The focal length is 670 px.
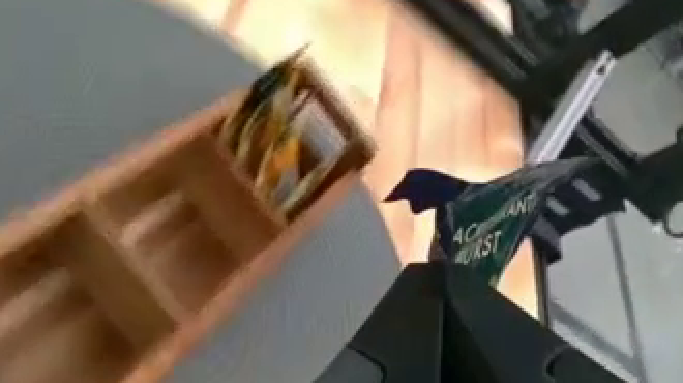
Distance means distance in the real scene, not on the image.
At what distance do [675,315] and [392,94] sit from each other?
110.06 inches

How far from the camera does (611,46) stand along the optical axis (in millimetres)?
661

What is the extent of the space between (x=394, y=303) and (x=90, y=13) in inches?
13.52

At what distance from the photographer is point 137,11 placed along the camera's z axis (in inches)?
15.85

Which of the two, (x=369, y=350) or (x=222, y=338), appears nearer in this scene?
(x=369, y=350)

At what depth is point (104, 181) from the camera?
0.28 meters

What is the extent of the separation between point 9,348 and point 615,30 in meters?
0.60

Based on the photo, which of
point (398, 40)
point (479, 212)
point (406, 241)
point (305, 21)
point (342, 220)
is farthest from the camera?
point (398, 40)

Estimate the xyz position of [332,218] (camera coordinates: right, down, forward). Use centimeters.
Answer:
(-0.5, 1.7, 43.3)

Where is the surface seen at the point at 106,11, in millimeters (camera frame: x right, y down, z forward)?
(-133, -103, 386)

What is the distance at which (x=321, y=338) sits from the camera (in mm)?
382

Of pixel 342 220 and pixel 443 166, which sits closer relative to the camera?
pixel 342 220

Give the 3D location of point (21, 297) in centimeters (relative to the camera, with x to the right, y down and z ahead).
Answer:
(-12.7, 4.2, 27.4)

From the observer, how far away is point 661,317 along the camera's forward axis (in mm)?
2760

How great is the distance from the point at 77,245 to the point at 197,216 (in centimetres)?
8.0

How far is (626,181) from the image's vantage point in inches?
31.50

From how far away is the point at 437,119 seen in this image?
0.59 m

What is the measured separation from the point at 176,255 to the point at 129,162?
0.207ft

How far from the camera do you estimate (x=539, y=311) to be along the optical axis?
560mm

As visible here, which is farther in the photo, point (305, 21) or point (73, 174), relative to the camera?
point (305, 21)

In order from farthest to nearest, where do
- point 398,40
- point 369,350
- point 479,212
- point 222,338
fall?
point 398,40, point 222,338, point 479,212, point 369,350

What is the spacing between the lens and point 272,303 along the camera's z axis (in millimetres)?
370

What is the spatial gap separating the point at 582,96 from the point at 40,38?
0.51 m
